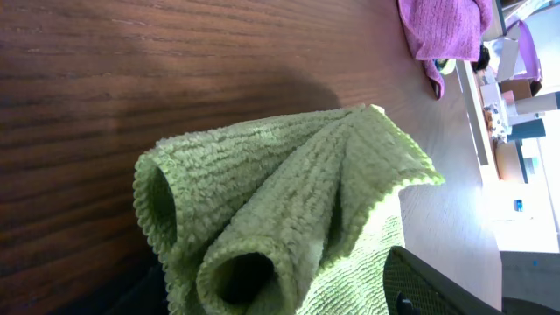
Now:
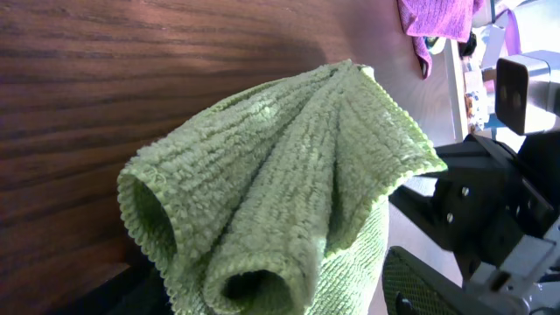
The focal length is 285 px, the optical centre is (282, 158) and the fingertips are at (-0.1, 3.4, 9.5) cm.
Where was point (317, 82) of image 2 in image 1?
[330, 119]
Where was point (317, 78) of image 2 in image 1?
[330, 116]
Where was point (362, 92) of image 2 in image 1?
[368, 120]
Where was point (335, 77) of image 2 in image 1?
[348, 116]
